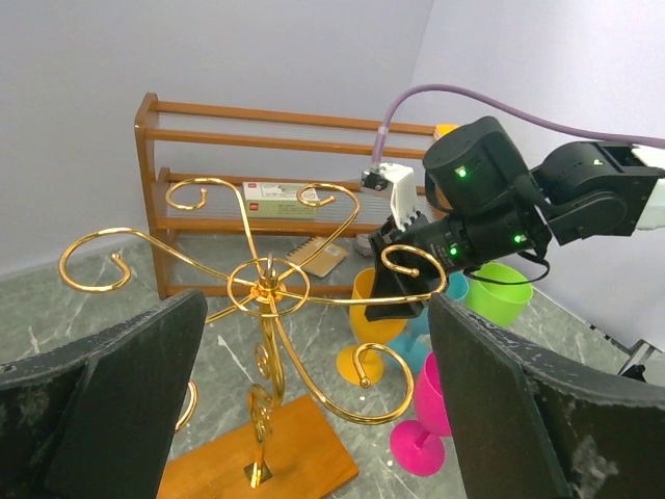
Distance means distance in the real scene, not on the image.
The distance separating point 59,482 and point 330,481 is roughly 18.1 inches.
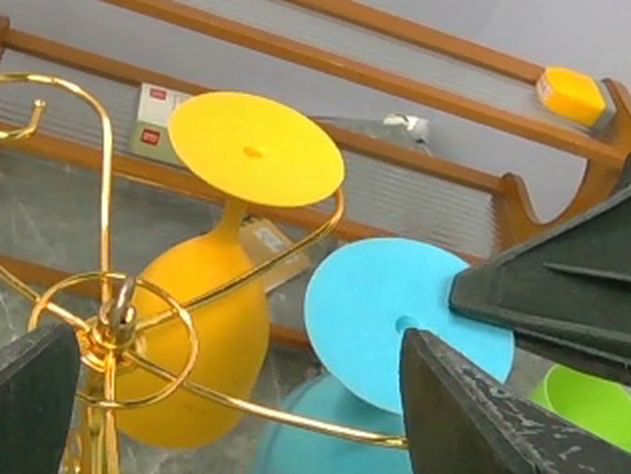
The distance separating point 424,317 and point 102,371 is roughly 4.4 inches.
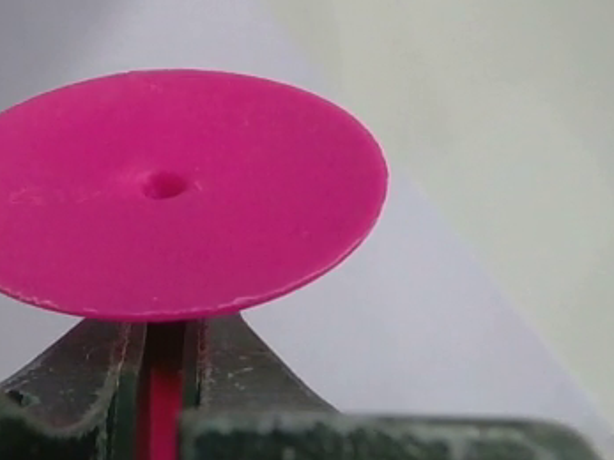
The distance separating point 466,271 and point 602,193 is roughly 8.7 inches.
